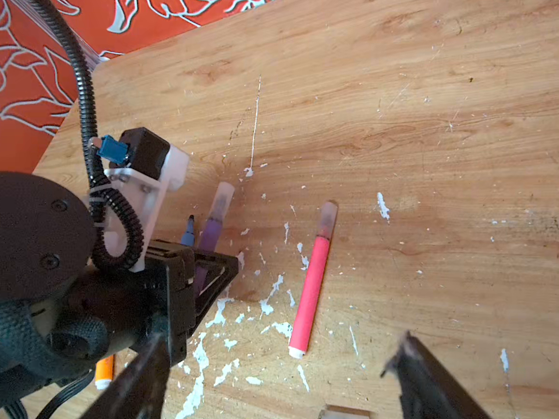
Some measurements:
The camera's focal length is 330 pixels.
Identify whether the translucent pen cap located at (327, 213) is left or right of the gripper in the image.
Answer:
right
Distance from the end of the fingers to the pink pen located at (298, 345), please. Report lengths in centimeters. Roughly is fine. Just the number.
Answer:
20
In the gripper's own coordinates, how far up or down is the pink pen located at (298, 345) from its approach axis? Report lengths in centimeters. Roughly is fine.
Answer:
16 down
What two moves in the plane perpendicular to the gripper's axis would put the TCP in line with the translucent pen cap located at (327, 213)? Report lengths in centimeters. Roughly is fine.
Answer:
5 to the right, 10 down
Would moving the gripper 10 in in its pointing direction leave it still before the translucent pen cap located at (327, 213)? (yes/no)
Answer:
No.
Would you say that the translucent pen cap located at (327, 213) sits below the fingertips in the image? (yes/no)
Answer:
No.
